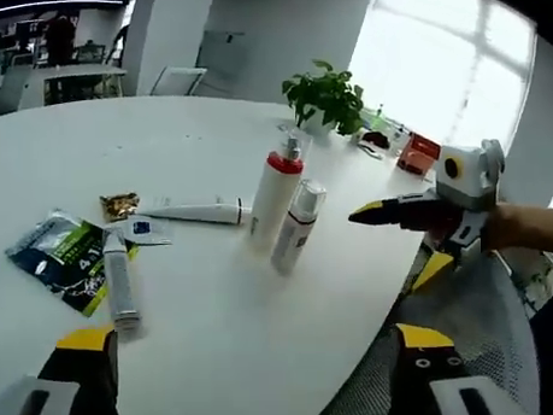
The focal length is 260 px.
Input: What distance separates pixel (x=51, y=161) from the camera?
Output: The estimated depth of pixel (x=51, y=161) from the camera is 368 mm.
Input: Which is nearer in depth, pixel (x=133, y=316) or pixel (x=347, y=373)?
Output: Out of pixel (x=133, y=316) and pixel (x=347, y=373), closest to the camera is pixel (x=133, y=316).
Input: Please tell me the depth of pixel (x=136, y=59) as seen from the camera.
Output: The z-distance from the camera to pixel (x=136, y=59) is 2187 mm.
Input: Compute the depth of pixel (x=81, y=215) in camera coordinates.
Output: Pixel (x=81, y=215) lies at roughly 290 mm from the camera.
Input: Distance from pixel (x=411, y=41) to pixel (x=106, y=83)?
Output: The 3D distance between pixel (x=106, y=83) and pixel (x=411, y=41) comes to 3742 mm.
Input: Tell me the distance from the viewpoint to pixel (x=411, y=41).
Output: The camera sees pixel (x=411, y=41) at a depth of 1858 mm.
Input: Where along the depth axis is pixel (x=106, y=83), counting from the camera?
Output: Relative to the camera, pixel (x=106, y=83) sits at a depth of 2644 mm.
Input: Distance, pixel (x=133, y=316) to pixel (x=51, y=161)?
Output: The Euclidean distance from pixel (x=133, y=316) to pixel (x=51, y=161) measures 432 mm.
